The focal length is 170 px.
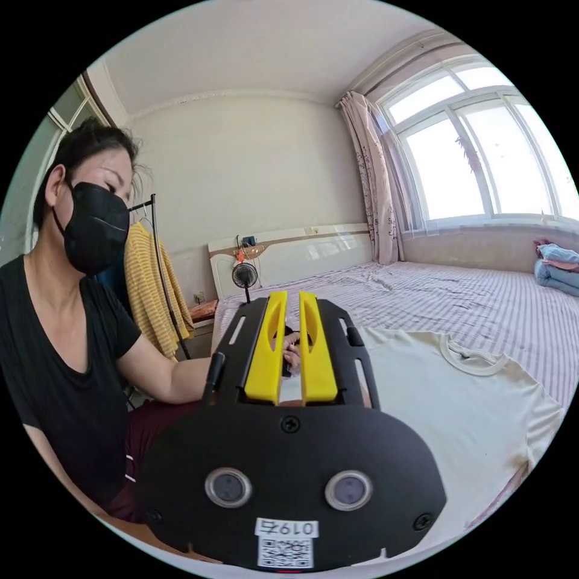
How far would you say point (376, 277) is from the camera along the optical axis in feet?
5.333

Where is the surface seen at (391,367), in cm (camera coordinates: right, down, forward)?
(30.7, 22.7, 44.1)

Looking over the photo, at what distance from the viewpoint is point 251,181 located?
185.2 cm

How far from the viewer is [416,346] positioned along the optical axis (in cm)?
49.4

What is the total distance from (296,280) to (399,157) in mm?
2428

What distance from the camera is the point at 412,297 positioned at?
92.5 cm

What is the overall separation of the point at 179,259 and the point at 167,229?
414 mm

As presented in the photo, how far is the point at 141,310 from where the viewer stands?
0.639m

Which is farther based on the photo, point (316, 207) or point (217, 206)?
point (316, 207)

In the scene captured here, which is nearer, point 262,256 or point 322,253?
point 262,256

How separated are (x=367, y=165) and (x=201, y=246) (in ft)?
8.656

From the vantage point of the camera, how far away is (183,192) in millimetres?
1608

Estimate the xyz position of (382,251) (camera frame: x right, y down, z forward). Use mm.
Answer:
(1333, -622, 2252)

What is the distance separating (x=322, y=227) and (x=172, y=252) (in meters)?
1.947

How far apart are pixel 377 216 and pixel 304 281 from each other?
1.513 meters

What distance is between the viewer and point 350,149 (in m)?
2.181

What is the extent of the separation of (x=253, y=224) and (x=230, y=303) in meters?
1.019

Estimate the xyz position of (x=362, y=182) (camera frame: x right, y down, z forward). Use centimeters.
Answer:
(112.9, -177.0, 221.7)

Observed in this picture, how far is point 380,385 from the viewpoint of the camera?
38.7 centimetres

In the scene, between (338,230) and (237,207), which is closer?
(237,207)

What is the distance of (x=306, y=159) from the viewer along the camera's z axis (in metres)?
2.010
